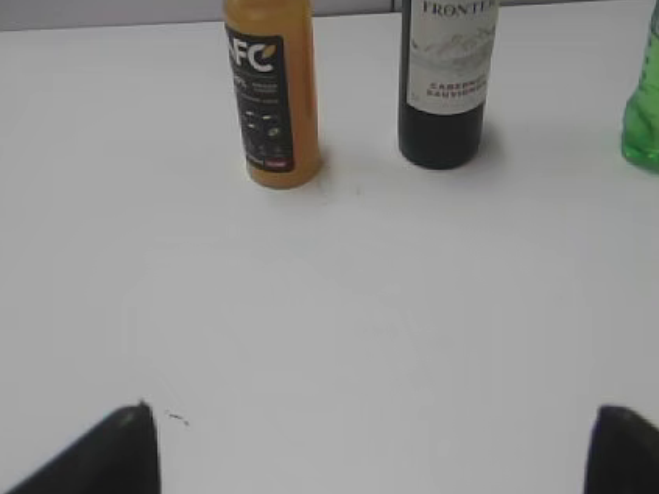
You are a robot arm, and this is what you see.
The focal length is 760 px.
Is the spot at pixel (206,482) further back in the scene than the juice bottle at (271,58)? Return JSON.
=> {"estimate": false}
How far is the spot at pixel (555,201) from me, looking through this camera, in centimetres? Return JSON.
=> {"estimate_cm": 52.5}
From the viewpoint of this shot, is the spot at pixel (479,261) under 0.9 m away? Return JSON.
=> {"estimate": true}
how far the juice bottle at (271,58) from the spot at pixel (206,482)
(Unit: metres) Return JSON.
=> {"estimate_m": 0.243}
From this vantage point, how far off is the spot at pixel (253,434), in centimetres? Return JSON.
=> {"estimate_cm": 40.0}
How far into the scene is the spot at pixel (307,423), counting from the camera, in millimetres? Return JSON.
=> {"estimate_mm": 404}
